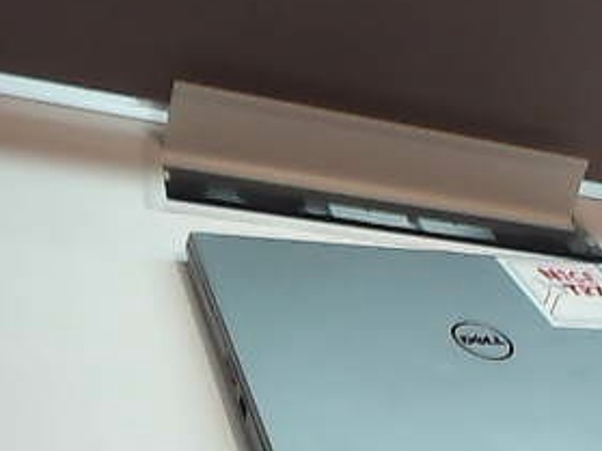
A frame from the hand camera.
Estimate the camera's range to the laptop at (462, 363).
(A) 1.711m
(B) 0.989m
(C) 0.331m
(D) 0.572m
(D)
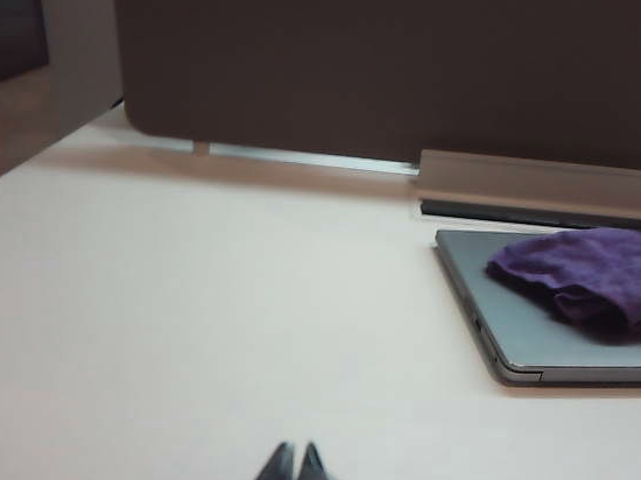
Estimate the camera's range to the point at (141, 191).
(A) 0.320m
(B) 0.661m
(B)
